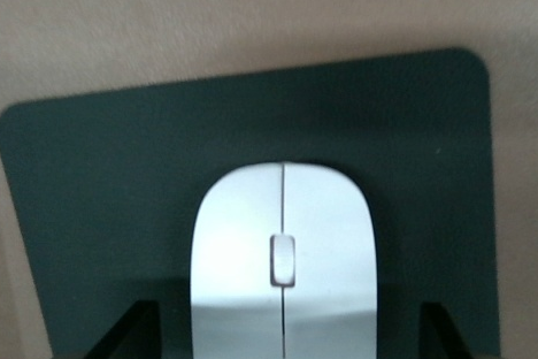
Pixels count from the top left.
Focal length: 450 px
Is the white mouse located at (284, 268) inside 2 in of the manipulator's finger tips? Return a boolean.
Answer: true
